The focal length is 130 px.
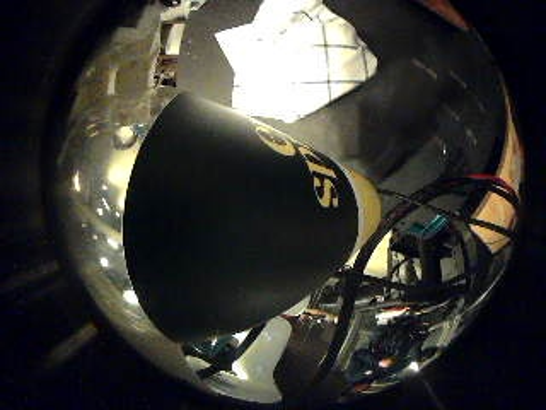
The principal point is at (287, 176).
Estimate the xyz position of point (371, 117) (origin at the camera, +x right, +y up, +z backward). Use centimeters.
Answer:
(13.7, 9.4, -18.6)

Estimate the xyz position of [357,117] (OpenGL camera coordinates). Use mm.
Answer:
(115, 96, -197)

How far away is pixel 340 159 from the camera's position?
24.5cm

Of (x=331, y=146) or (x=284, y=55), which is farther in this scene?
(x=331, y=146)

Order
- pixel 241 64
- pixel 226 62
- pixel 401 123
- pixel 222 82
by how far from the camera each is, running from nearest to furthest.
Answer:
1. pixel 401 123
2. pixel 241 64
3. pixel 226 62
4. pixel 222 82

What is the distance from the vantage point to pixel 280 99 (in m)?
0.211

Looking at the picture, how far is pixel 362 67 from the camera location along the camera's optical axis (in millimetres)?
131

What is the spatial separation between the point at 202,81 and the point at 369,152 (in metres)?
0.538

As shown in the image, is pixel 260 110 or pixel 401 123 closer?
pixel 401 123

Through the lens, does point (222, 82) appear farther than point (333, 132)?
Yes

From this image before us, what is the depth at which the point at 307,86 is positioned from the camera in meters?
0.177

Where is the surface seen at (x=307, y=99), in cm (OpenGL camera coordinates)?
(2.8, 11.8, -19.1)

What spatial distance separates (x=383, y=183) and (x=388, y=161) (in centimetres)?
4.8

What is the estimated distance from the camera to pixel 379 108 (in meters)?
0.172

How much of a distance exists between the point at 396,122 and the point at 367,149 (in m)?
0.072

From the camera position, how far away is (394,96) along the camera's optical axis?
0.491 feet

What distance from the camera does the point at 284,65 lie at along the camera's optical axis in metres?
0.177

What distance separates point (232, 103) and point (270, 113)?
11.2 cm

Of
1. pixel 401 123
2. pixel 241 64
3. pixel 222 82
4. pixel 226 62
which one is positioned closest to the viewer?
pixel 401 123

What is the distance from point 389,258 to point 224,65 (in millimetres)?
1540

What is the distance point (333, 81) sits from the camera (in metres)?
0.158

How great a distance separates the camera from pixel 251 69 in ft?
0.698

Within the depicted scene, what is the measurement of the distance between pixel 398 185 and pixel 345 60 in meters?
0.239
